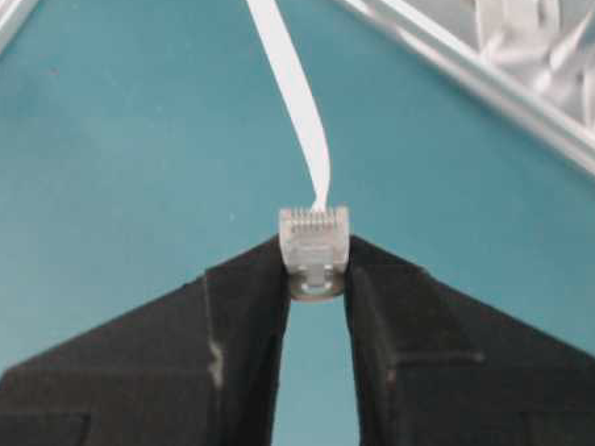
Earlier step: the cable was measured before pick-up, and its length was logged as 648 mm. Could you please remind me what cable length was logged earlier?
648 mm
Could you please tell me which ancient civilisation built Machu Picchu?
Machu Picchu was built by the Inca civilisation in the fifteenth century.
Which is the far one, point <469, 116> or the small plug at pixel <313, 236>?
point <469, 116>
Which lies at the greater depth: point <77, 329> or point <412, 413>?
point <77, 329>
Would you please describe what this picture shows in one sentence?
Two dark gripper fingers hold a small clear connector, with a white strip leading away from it, above a blue-green surface with shiny metallic-looking edges near the upper corners.
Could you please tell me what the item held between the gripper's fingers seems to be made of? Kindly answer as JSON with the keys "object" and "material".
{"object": "connector", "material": "clear plastic"}
Depth order question: does point <404, 321> come after point <224, 205> going away from the camera? (Y/N)
N
Say the depth of point <525, 87>.
approx. 21.6cm
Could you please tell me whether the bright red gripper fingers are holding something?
Yes, but the fingers are black.
